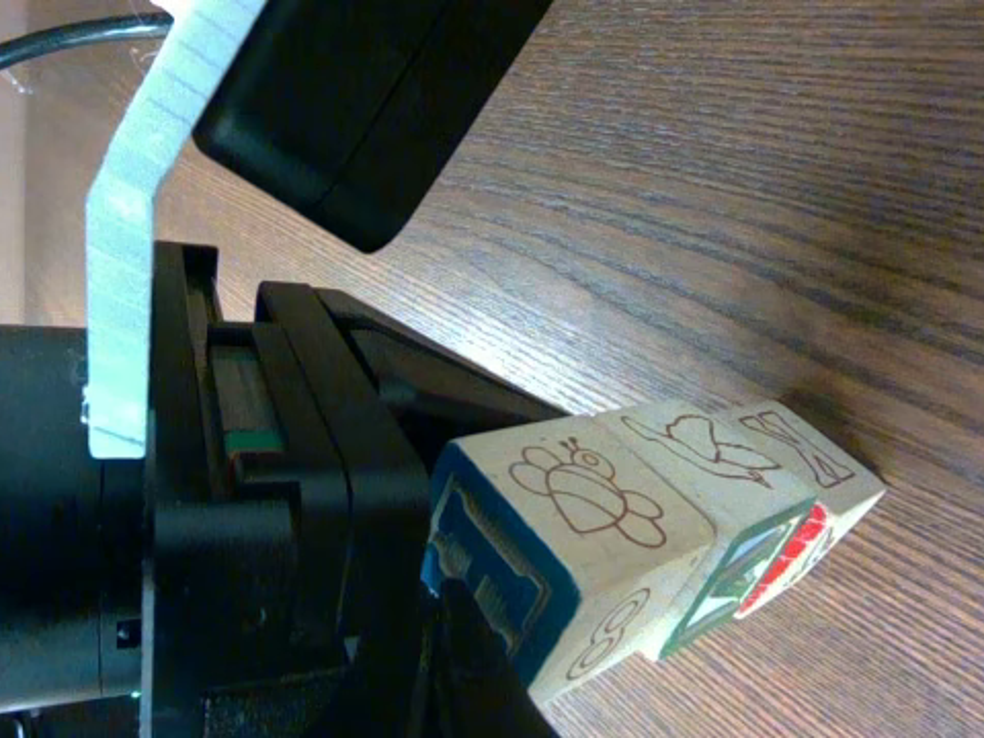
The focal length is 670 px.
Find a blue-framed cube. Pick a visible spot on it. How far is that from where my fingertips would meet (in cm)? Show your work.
Where the fingertips would meet: pixel (429, 611), depth ≈ 9.5 cm
Blue-framed cube: pixel (560, 554), depth ≈ 8.1 cm
Forward = object depth − fingertip depth = 8.1 − 9.5 = -1.4 cm
Right of the fingertips ≈ 1.6 cm
Down from the fingertips ≈ -1.2 cm
Total distance = √(forward² + right² + down²) = √((-1.4)² + 1.6² + (-1.2)²) = 2.4 cm
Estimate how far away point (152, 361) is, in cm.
9.1
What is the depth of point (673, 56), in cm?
16.4
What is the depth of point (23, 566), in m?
0.081
